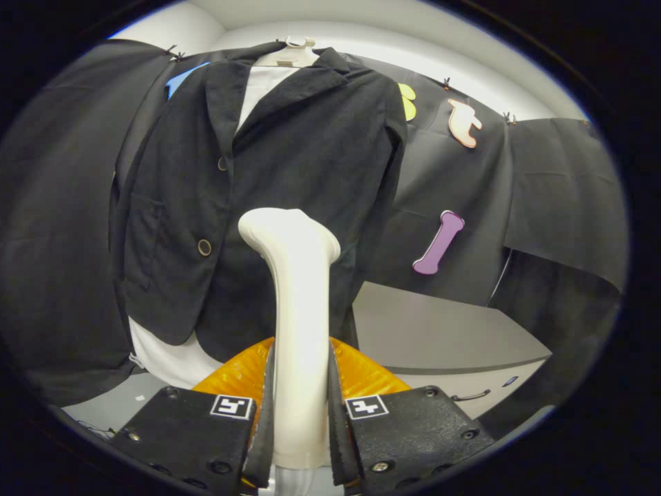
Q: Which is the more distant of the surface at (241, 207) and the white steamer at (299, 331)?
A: surface at (241, 207)
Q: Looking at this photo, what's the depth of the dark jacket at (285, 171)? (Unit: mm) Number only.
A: 269
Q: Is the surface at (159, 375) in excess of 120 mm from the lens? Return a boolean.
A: true
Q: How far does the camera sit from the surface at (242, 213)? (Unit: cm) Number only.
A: 26.8
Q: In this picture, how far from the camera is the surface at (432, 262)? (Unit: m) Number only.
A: 0.866
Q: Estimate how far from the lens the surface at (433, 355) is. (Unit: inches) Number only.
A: 10.4
